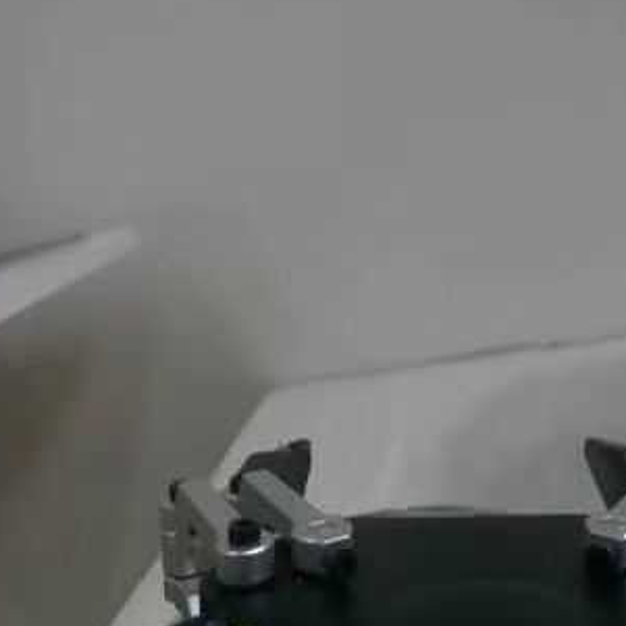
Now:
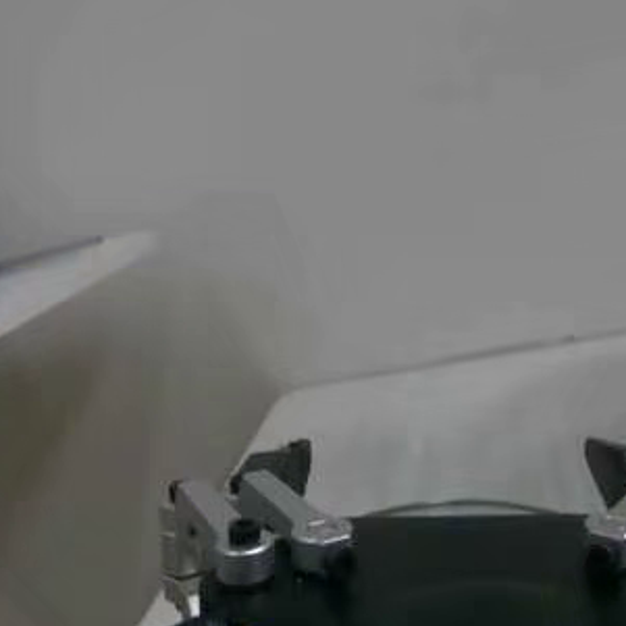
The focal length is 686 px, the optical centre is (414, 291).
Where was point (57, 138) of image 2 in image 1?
[43, 134]
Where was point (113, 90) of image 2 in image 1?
[100, 87]
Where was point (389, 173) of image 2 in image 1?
[377, 174]
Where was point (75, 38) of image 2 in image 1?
[62, 34]
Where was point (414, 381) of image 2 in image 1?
[399, 384]
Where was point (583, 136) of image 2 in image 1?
[572, 140]
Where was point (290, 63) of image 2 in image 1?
[277, 62]
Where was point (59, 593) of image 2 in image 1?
[43, 589]
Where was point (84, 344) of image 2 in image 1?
[69, 341]
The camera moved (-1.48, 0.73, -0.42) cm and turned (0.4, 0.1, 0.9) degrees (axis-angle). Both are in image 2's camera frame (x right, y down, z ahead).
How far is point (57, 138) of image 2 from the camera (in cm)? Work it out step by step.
Match in image 1: (43, 134)
Lens distortion: small
Without the rotation = (43, 134) rotated by (-0.4, -0.1, -0.9) degrees = (40, 145)
Parallax in x = 40 - 57 = -17 px
Pixels from centre = 40 - 414 = -374 px
Depth = (focal length · move right - pixels from centre · move ahead) / parallax = (686 · (-1.48) - (-374) · (-0.42)) / (-17) = (-1015.28 - 157.08) / (-17) = -1172.36 / (-17) = 69.0 cm
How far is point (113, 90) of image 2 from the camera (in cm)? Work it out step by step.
Match in image 1: (100, 87)
Lens distortion: small
Without the rotation = (100, 87) rotated by (-0.4, -0.1, -0.9) degrees = (96, 97)
Parallax in x = 96 - 113 = -17 px
Pixels from centre = 96 - 414 = -318 px
Depth = (focal length · move right - pixels from centre · move ahead) / parallax = (686 · (-1.48) - (-318) · (-0.42)) / (-17) = (-1015.28 - 133.56) / (-17) = -1148.84 / (-17) = 67.6 cm
